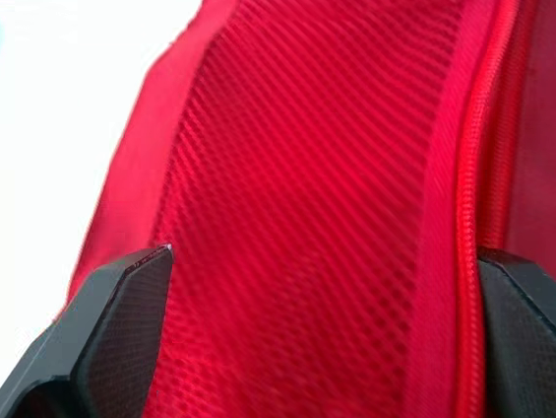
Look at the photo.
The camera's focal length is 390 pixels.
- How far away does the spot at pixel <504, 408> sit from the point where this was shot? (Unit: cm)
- 7.2 centimetres
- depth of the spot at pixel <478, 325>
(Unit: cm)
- 7.8 centimetres
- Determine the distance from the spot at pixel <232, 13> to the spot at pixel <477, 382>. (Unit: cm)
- 14.5 centimetres
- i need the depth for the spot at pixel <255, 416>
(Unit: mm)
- 94 millimetres
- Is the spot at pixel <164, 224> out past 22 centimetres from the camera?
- no
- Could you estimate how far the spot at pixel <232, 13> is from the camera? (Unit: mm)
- 151 millimetres
